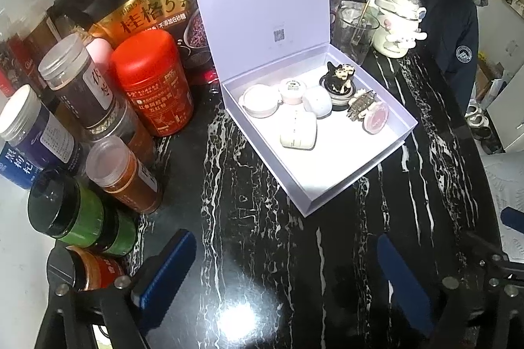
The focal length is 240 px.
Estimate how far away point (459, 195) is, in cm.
33.4
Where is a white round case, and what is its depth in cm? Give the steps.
Location: (318, 101)
Edges: (310, 87), (324, 117)
Span in pixels = sqrt((324 - 310)**2 + (117 - 87)**2) = 33 px
Physical span ~ 5.0 cm
Distance = focal length * physical span / span in pixels = 240 * 5.0 / 33 = 36.4 cm
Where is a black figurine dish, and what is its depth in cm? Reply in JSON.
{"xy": [340, 83], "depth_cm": 34.7}
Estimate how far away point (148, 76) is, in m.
0.241
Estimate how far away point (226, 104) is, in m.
0.362
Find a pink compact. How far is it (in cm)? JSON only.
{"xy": [376, 116], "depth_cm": 34.7}
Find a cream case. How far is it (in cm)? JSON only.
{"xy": [298, 130], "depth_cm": 31.2}
